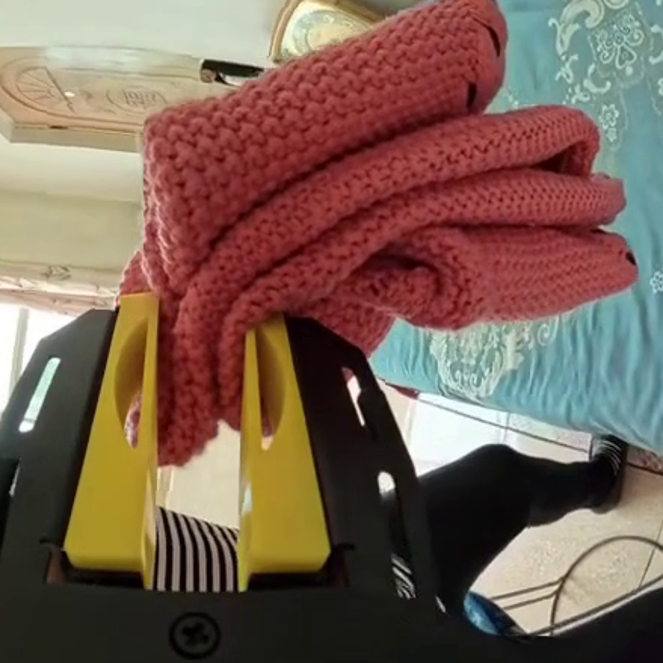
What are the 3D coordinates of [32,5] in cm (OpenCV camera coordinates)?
(-75.2, -92.3, 73.8)

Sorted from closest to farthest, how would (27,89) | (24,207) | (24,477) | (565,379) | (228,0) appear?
1. (24,477)
2. (565,379)
3. (228,0)
4. (27,89)
5. (24,207)

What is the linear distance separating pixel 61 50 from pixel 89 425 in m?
1.62

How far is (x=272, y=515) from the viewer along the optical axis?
67mm

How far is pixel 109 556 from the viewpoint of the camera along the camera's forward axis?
54 millimetres

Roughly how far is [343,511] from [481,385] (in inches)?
24.73

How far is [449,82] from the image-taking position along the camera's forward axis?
91 millimetres

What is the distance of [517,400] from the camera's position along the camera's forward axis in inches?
22.90

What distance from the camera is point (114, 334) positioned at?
3.51 inches

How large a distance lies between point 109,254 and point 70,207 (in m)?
0.48

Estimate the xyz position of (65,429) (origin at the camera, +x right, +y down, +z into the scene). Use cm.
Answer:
(-4.8, 1.9, 6.6)

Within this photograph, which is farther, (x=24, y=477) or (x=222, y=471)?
(x=222, y=471)

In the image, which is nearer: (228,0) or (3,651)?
(3,651)

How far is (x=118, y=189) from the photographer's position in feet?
8.11

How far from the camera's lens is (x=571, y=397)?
48.6 cm

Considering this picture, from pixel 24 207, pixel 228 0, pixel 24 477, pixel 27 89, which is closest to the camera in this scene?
pixel 24 477

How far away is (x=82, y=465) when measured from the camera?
0.208 ft

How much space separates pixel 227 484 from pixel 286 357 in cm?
330.5

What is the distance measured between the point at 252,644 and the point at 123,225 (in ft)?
10.29

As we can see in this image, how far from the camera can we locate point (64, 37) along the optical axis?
2.989 ft

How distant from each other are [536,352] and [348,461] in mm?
544

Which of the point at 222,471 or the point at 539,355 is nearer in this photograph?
the point at 539,355

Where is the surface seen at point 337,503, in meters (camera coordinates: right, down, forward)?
(0.002, 0.030, 0.072)
